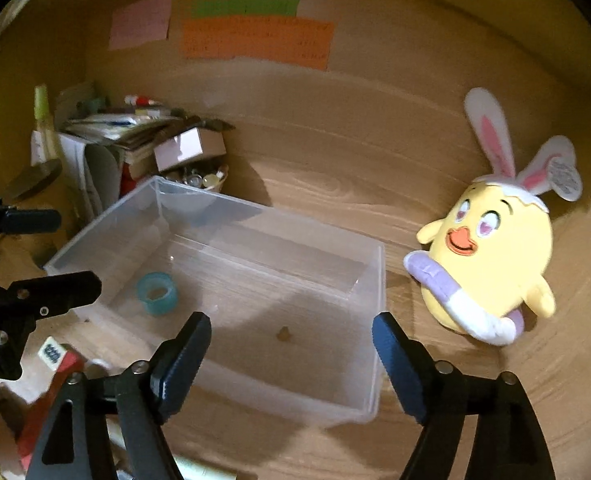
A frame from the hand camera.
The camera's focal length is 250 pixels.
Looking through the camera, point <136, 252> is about 0.238 metres away.
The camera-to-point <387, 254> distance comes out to 0.338 metres.
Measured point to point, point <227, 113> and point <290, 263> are 0.221 metres apart.
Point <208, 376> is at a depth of 0.130 metres.
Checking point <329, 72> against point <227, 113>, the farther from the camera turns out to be point <227, 113>.
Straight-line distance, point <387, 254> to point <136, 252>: 0.323 metres.
